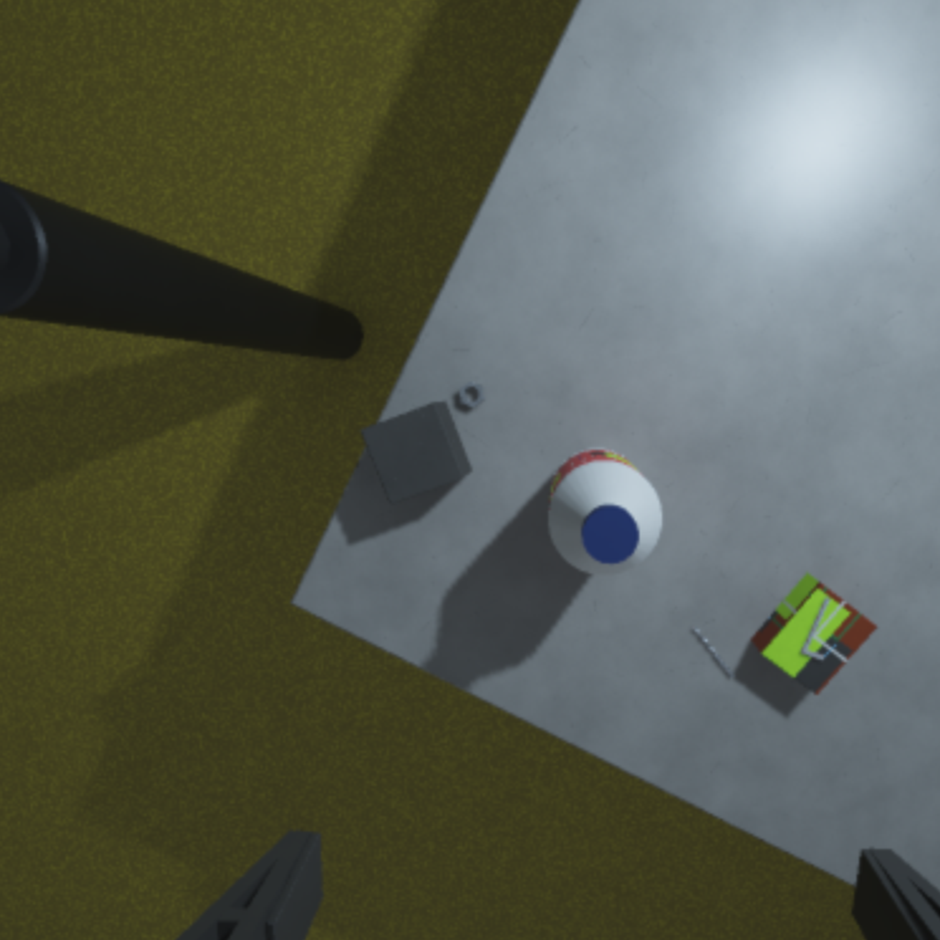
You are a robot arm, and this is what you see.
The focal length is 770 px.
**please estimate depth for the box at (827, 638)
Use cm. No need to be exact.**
54 centimetres

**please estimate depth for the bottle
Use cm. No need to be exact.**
40 centimetres

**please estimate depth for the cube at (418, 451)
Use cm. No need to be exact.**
50 centimetres

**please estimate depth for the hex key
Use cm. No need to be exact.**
54 centimetres

